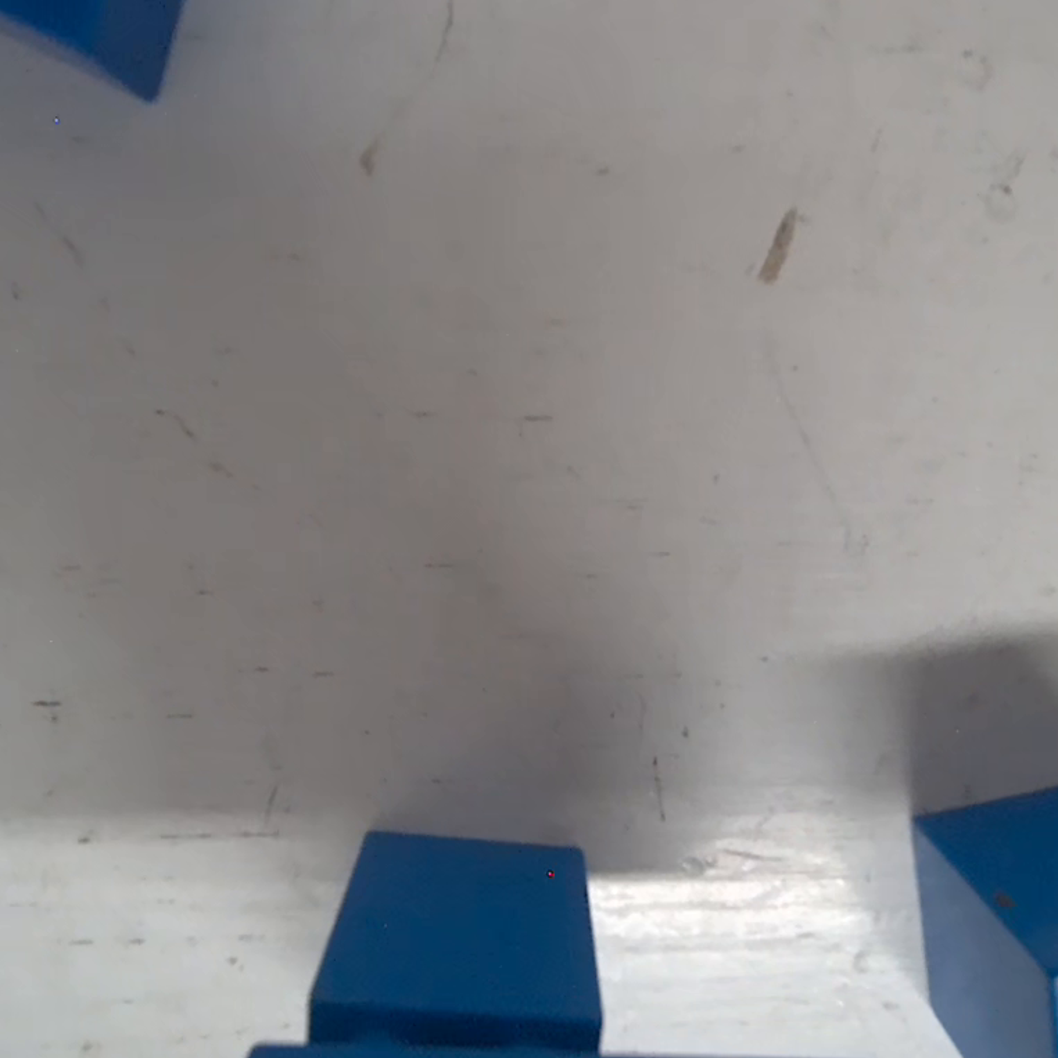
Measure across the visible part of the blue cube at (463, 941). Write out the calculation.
Actual span ~ 3.1 cm
Opposite edges: (331, 936), (594, 946)
Span in pixels = sqrt((594 - 331)**2 + (946 - 936)**2) = 263 px
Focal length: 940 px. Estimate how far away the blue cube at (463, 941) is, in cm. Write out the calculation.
Depth = focal length * actual span / span in pixels = 940 * 3.1 / 263 = 11.1 cm
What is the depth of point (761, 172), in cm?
11.3
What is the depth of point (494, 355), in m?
0.117
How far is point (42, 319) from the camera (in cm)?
11.5
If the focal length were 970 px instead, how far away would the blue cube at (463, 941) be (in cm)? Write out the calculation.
Depth = focal length * actual span / span in pixels = 970 * 3.1 / 263 = 11.4 cm
